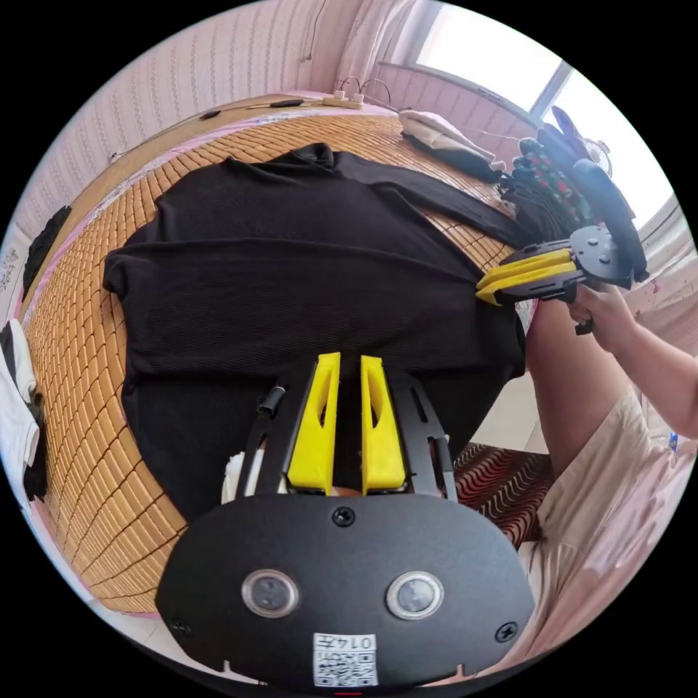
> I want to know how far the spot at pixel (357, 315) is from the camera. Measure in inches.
About 7.9 in from the camera.
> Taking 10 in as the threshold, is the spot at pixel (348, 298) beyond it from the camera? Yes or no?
no
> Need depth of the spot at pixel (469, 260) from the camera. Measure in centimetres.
Close to 25.4 cm.
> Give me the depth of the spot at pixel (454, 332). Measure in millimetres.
Somewhere near 216 mm.
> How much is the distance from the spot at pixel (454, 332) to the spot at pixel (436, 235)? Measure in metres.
I get 0.158 m.
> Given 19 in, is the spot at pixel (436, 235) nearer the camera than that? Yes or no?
yes
